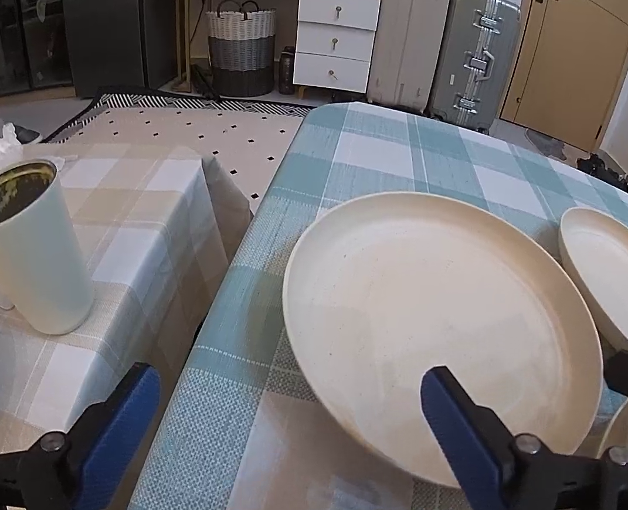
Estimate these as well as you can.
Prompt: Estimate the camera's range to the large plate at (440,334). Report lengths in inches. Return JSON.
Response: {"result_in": 9.3}

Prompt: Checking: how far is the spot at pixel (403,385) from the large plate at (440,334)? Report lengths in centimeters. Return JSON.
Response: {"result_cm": 5.0}

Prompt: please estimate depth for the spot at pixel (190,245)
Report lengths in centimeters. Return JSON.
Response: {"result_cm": 53.8}

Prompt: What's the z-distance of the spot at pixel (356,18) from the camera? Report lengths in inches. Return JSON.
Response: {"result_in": 65.2}

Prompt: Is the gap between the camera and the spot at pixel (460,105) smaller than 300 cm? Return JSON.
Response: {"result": true}

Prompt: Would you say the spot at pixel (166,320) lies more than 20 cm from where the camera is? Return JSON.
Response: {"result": true}

